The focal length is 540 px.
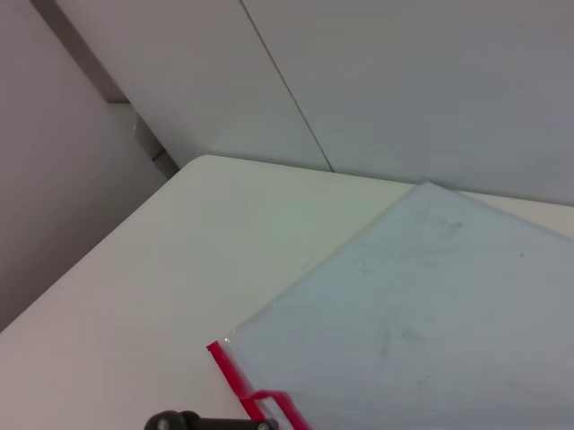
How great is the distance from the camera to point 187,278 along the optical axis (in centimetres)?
56.3

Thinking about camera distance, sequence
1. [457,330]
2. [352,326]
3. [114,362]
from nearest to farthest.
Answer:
[457,330] → [352,326] → [114,362]

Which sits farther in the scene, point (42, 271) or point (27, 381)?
point (42, 271)

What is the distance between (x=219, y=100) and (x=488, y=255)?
373mm

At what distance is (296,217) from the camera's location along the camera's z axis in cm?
55.2

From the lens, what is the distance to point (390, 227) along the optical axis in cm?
47.0

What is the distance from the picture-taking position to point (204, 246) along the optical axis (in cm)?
59.7

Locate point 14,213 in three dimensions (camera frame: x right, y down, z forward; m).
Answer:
(-0.403, -0.004, 0.796)

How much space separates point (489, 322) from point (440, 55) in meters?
0.18

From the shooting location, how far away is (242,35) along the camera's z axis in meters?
0.50

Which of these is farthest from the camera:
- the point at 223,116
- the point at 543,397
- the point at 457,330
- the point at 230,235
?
the point at 223,116

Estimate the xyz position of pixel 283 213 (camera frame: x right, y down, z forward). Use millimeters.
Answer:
(-10, -3, 570)

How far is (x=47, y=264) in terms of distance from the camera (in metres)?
0.84

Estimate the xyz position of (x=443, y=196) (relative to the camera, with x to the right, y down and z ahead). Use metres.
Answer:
(0.129, -0.017, 0.466)

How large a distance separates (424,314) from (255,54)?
0.945 feet

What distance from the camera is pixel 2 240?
786 mm

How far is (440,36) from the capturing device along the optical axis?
1.165 ft

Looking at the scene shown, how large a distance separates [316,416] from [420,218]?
18.9cm

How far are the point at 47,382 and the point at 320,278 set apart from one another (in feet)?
0.96

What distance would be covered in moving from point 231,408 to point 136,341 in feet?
0.53

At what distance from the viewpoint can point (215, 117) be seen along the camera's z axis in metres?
0.68

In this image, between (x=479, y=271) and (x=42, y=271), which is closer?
(x=479, y=271)

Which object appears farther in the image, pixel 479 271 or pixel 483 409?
pixel 479 271
